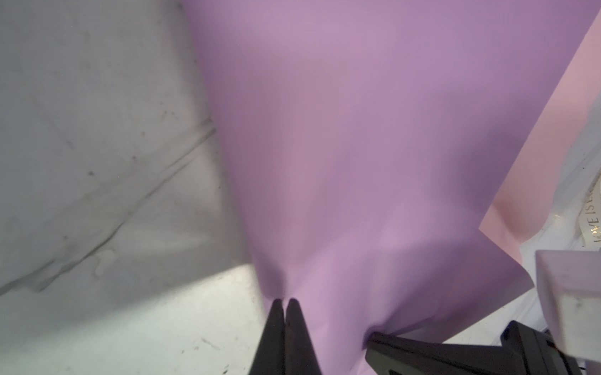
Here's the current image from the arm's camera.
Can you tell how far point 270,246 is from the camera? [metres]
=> Its depth is about 0.112 m.
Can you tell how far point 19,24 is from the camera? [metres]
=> Its depth is about 0.058 m.
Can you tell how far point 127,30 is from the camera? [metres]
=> Its depth is about 0.068 m.
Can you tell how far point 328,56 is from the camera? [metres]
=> Its depth is about 0.079 m.
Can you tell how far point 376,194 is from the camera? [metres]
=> Its depth is about 0.111 m.
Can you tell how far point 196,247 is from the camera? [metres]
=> Its depth is about 0.098 m.
